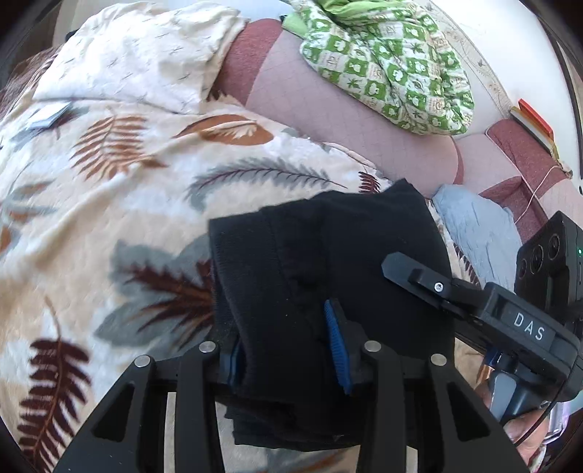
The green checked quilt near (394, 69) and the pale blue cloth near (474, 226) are 416 millimeters apart.
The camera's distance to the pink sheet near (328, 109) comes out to 404 millimeters.
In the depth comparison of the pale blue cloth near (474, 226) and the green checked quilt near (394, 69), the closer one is the green checked quilt.
